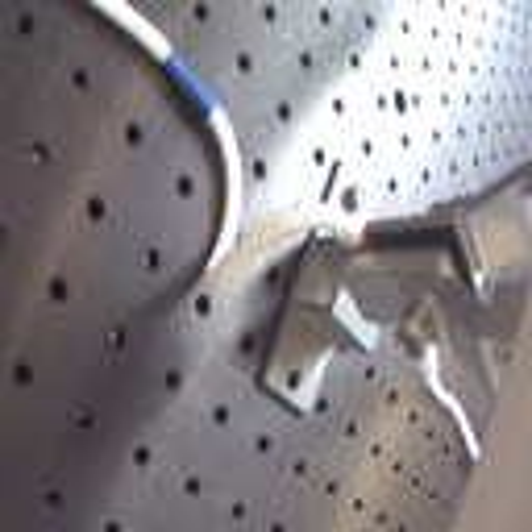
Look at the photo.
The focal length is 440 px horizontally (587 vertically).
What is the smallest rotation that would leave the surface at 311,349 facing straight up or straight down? about 1 deg
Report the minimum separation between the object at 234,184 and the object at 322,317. about 0.03 metres
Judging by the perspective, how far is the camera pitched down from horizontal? about 55 deg
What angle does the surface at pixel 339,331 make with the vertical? about 2 deg
